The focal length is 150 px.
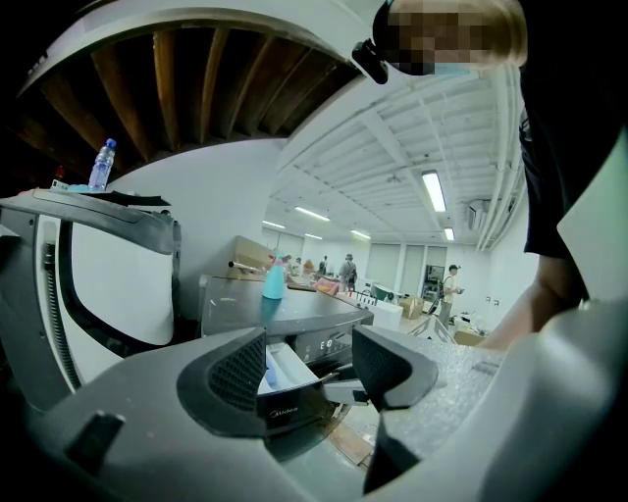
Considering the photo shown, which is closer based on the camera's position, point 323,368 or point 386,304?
point 323,368

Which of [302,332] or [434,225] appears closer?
[302,332]

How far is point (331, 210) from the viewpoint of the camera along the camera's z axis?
417.6 cm

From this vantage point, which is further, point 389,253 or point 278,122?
point 389,253

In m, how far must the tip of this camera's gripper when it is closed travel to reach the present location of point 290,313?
0.372

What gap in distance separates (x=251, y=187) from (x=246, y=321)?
169.3 cm

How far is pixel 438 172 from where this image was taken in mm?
1618

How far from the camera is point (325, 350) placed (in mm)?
379

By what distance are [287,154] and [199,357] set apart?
7.579 ft

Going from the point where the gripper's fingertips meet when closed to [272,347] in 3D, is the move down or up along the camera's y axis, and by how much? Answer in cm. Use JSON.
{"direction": "down", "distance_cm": 18.7}

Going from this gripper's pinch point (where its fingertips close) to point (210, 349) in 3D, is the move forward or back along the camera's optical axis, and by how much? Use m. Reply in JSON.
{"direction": "back", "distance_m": 0.052}

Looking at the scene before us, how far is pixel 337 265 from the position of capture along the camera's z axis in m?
5.006

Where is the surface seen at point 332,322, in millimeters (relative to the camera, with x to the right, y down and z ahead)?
(57, 219, 421)

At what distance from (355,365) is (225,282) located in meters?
0.674

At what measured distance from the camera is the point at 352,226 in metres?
4.799

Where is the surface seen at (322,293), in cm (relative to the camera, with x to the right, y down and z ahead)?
(5.1, 24.4, 81.0)

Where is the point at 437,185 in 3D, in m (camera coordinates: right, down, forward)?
(1.637, -0.858, 1.518)

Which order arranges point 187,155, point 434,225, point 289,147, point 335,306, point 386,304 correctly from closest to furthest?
point 335,306
point 187,155
point 289,147
point 386,304
point 434,225

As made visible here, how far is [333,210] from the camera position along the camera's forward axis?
4.157 meters

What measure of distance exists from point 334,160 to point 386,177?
94.9 cm

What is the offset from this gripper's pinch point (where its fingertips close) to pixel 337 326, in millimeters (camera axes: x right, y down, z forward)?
(63, 175, 296)

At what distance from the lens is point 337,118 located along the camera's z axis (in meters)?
1.146

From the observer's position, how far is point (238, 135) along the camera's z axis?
1.322 meters

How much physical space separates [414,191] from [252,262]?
9.726 ft

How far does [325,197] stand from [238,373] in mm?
3737

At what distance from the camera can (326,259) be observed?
5.080 m

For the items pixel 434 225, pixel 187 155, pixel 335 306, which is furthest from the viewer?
pixel 434 225
